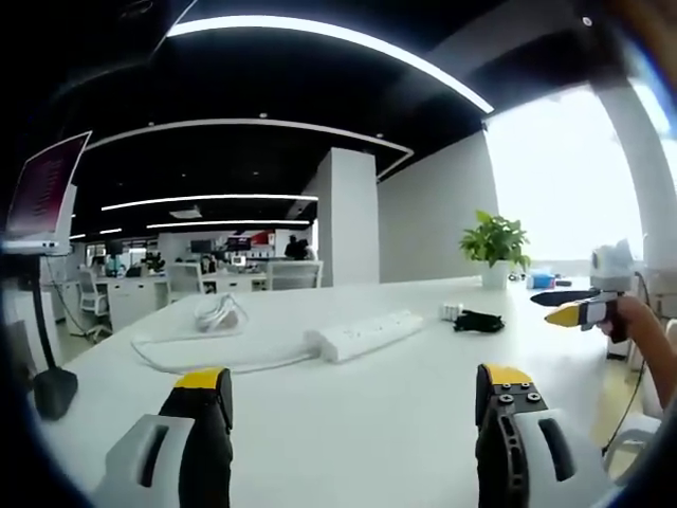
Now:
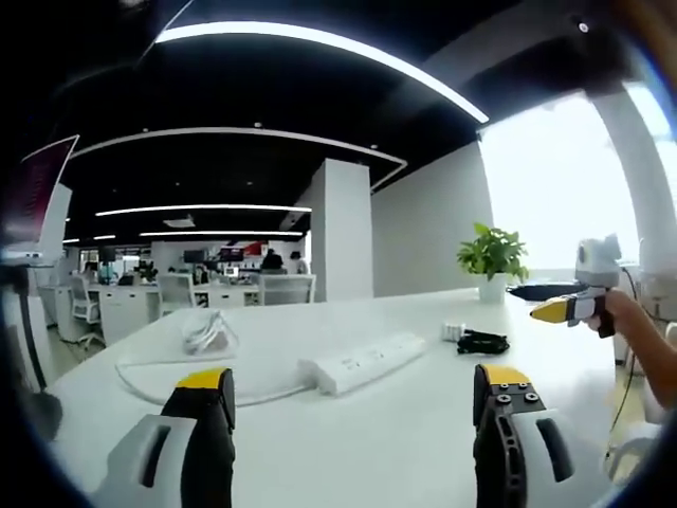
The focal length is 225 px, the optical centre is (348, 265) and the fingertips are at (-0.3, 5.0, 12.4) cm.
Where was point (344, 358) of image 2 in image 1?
[346, 329]
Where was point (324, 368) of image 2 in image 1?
[326, 336]
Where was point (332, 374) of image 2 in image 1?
[334, 341]
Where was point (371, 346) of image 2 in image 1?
[372, 321]
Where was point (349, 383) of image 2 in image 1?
[350, 351]
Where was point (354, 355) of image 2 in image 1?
[356, 327]
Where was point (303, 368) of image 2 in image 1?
[308, 341]
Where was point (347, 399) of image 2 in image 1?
[348, 366]
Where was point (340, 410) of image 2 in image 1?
[341, 378]
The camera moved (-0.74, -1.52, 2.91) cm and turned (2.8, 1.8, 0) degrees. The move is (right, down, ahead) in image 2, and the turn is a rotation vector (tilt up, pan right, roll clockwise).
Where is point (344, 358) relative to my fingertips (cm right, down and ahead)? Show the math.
In image 1: (346, 329)
Lens distortion: too large to triangulate
Depth by eye ≈ 28.6 cm
Right of the camera ≈ -0.5 cm
Down from the camera ≈ 12.6 cm
Offset = (right, down, depth) - fingertips = (-0.5, 12.6, 28.6) - (-0.3, 5.0, 12.4) = (-0.2, 7.6, 16.2) cm
Between the fingers? no
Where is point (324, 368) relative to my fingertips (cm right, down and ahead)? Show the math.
In image 1: (326, 336)
Lens distortion: too large to triangulate
Depth by eye ≈ 25.2 cm
Right of the camera ≈ -2.9 cm
Down from the camera ≈ 12.6 cm
Offset = (right, down, depth) - fingertips = (-2.9, 12.6, 25.2) - (-0.3, 5.0, 12.4) = (-2.6, 7.6, 12.8) cm
Between the fingers? no
